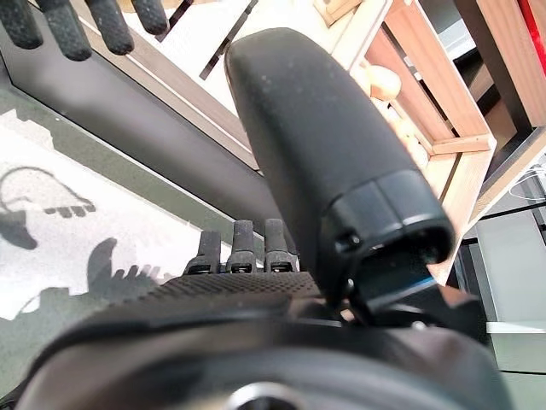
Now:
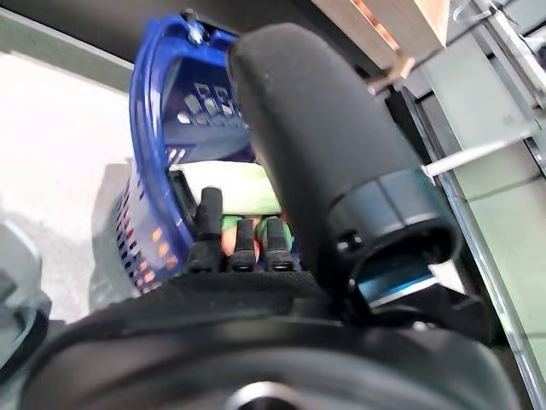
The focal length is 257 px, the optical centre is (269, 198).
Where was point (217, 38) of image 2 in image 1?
hidden
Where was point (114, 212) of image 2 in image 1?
hidden
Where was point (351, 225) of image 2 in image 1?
on the gripper
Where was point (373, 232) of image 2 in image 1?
on the gripper
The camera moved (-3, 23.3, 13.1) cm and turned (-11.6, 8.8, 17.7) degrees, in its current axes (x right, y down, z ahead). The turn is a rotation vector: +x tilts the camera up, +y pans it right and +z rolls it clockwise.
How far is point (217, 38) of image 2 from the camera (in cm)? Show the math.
Match in image 1: hidden, so can't triangulate
Depth ≈ 27.1 cm
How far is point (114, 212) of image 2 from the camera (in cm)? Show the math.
Match in image 1: hidden, so can't triangulate
Depth ≈ 43.7 cm
